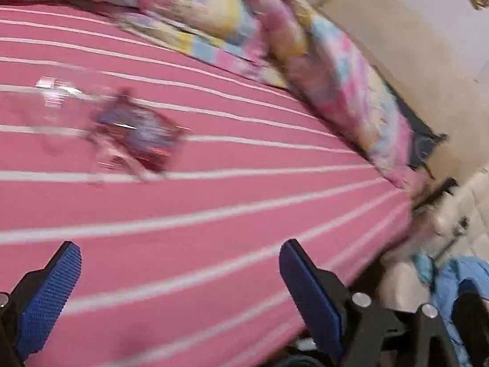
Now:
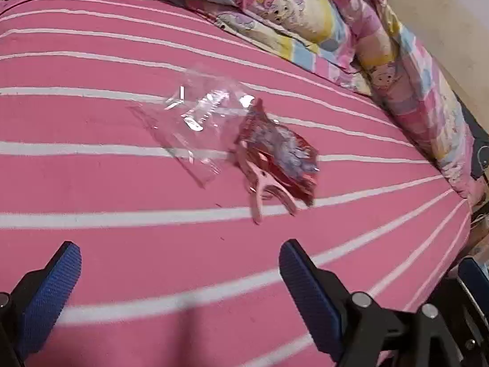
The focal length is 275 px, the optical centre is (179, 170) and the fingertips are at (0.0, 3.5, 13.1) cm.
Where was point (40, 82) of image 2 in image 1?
out of view
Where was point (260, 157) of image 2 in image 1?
[111, 134]
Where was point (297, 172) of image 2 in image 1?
[146, 146]
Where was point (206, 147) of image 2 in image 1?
[63, 125]
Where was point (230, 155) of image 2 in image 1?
[83, 132]
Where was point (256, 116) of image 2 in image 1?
[119, 100]
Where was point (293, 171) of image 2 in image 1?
[142, 145]
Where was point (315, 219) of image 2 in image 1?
[164, 189]
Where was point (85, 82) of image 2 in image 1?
out of view
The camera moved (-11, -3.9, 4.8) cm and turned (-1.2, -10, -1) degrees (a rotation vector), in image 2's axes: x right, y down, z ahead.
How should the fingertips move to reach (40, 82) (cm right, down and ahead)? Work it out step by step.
In image 1: out of view, so can't triangulate
Depth by eye ≈ 24.1 cm
Right of the camera ≈ -13.9 cm
Down from the camera ≈ -8.9 cm
From the fingertips = (right, down, depth) − fingertips = (-13.9, -8.9, 24.1) − (0.0, 3.5, 13.1) = (-13.9, -12.4, 11.0) cm
Between the fingers? no
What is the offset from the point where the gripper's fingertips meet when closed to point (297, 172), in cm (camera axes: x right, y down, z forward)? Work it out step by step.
In image 1: (146, 146)
Lens distortion: too large to triangulate
Depth by eye ≈ 28.4 cm
Right of the camera ≈ 13.0 cm
Down from the camera ≈ 0.2 cm
From the fingertips = (right, down, depth) − fingertips = (13.0, 0.2, 28.4) − (0.0, 3.5, 13.1) = (13.0, -3.3, 15.3) cm
Between the fingers? no
